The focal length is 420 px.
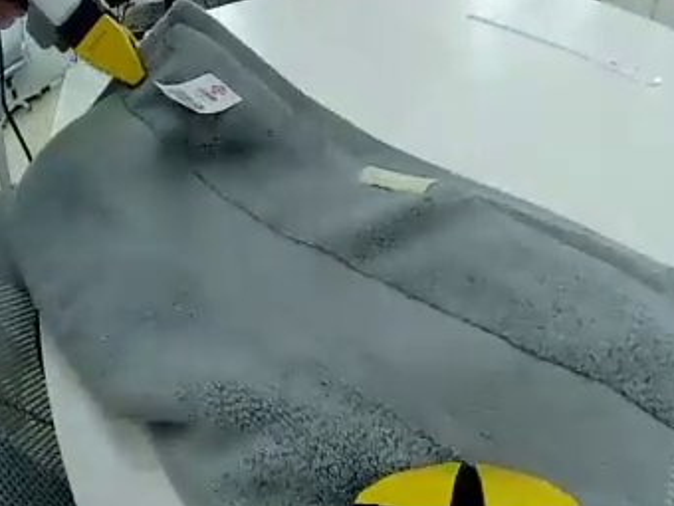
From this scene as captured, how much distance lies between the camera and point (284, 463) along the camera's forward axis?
10.8 cm

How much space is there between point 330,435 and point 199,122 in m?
0.178

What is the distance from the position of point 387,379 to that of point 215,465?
0.201 feet

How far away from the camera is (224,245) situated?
182 millimetres

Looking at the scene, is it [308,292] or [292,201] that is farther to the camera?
[292,201]

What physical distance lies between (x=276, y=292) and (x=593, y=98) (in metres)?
0.334

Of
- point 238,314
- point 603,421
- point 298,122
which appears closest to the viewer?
point 603,421

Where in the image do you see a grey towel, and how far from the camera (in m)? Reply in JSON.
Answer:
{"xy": [383, 298], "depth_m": 0.151}

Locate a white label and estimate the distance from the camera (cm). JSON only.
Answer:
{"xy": [199, 94], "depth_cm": 21.5}

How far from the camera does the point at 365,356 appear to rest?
0.434 feet

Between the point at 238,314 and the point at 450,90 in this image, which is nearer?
the point at 238,314

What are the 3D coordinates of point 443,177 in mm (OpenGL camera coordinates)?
(51, 37, -197)

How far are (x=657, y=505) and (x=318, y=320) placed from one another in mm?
126

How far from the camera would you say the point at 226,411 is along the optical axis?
0.398ft

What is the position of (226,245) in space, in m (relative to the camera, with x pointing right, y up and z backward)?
(-0.049, 0.004, -0.182)

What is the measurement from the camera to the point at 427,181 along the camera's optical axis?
19.2 cm

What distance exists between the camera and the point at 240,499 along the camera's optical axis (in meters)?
0.105

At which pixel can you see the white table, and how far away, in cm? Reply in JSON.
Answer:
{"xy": [643, 159], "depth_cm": 23.5}

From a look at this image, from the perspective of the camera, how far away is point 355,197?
0.192m

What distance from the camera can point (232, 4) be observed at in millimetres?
736
